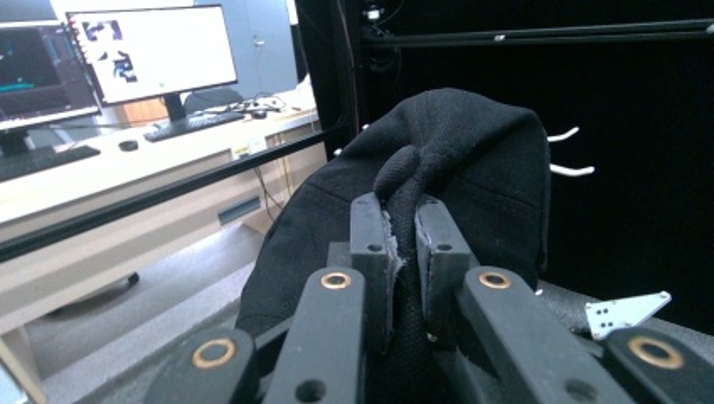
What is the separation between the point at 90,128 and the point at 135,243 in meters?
0.699

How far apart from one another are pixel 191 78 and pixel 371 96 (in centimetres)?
86.7

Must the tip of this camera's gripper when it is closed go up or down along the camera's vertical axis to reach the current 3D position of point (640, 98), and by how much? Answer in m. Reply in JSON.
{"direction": "up", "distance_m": 0.266}

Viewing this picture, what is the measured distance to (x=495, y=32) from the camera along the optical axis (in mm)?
1036

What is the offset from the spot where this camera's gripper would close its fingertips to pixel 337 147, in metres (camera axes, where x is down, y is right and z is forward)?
(-0.244, -0.094, 1.462)

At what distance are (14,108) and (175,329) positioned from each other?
3.404 ft

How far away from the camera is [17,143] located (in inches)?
55.61

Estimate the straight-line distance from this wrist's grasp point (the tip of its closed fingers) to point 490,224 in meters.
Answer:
0.060

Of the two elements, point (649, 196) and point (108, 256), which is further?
point (108, 256)

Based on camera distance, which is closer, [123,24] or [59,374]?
[59,374]

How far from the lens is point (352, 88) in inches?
54.59

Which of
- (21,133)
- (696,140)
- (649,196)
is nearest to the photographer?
(696,140)

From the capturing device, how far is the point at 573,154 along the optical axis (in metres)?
1.062

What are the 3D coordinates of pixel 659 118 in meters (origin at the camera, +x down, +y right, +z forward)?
(-0.208, 0.748, 0.898)

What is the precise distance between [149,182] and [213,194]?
0.257 meters

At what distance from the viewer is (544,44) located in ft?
3.204

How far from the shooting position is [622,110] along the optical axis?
0.938m

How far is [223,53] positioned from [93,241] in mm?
1020

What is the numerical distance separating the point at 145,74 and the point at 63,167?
52.2cm

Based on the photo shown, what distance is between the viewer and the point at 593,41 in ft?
2.940

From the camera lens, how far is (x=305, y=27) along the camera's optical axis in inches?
48.00

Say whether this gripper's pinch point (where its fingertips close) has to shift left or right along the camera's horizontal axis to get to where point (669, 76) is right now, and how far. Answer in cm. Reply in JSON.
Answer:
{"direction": "right", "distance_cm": 72.1}

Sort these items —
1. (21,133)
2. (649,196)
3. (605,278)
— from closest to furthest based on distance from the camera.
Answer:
(649,196) < (605,278) < (21,133)

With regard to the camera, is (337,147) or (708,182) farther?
(337,147)

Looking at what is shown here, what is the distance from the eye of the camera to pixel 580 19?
910 mm

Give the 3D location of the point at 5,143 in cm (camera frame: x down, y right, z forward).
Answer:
(-22.5, -135.0, 139.5)

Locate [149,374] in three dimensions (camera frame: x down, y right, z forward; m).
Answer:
(0.630, -0.762, 1.326)
